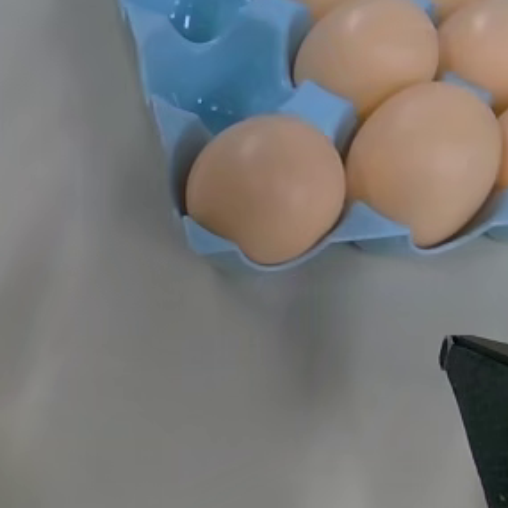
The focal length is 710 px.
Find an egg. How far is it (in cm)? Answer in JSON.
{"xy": [266, 180], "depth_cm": 19.0}
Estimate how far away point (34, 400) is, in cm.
17.8
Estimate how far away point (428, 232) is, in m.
0.203
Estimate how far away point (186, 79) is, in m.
0.241
